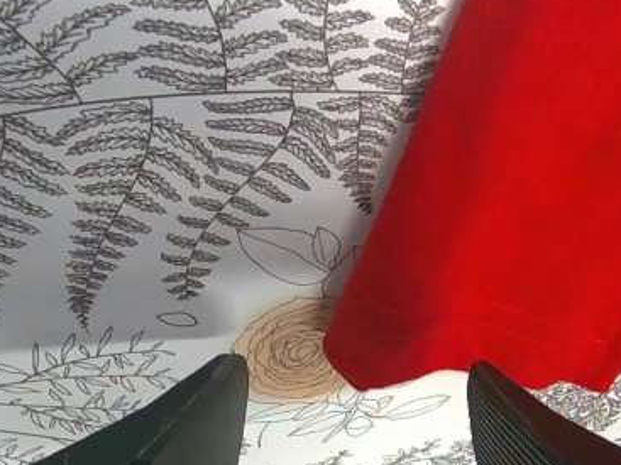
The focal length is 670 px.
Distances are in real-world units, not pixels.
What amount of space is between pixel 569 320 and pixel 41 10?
5.54 inches

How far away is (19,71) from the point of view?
0.11 metres

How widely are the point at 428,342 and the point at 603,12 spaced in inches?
3.14

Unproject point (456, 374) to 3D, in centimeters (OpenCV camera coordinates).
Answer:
(4.3, 4.2, 19.2)

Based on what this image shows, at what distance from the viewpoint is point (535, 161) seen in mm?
137

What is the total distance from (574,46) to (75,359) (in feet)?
0.41

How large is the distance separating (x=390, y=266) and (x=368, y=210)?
0.53 inches

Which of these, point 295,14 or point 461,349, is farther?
point 461,349

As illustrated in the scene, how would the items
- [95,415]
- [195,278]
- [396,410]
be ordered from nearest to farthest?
1. [195,278]
2. [95,415]
3. [396,410]

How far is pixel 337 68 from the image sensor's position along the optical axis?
0.12 m

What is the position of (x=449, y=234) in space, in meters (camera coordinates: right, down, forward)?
(0.029, 0.000, 0.138)

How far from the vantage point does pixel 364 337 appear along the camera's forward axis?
150 mm

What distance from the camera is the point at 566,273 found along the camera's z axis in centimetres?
16.3

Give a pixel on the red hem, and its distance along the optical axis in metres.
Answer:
(506, 337), 0.170 metres

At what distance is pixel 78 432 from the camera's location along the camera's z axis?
0.17m

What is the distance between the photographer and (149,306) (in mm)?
149

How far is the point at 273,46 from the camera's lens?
0.388 feet

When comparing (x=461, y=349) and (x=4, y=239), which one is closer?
(x=4, y=239)
